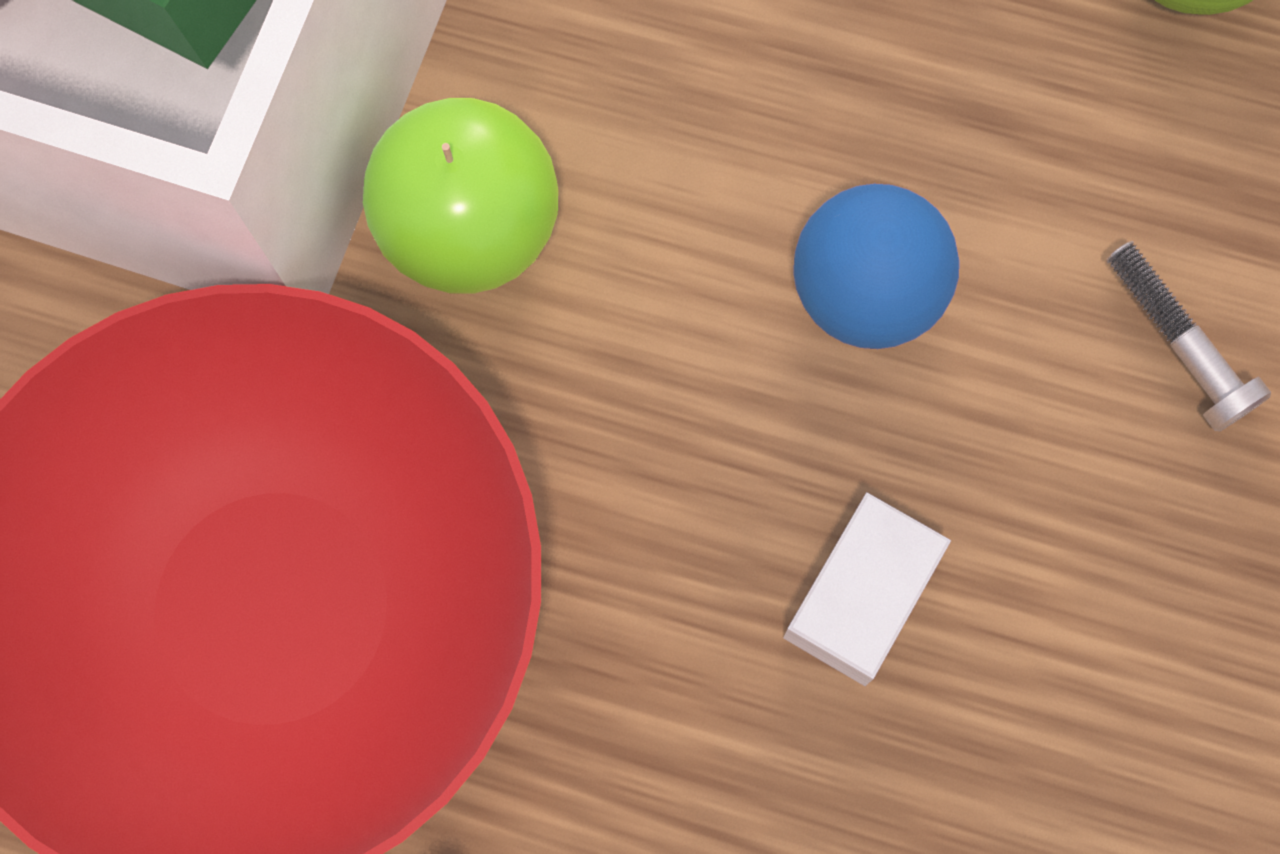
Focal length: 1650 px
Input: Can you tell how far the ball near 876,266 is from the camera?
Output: 544 mm
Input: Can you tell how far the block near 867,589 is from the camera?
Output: 546 mm
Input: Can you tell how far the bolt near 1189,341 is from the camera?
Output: 575 mm
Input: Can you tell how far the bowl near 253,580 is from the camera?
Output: 572 mm
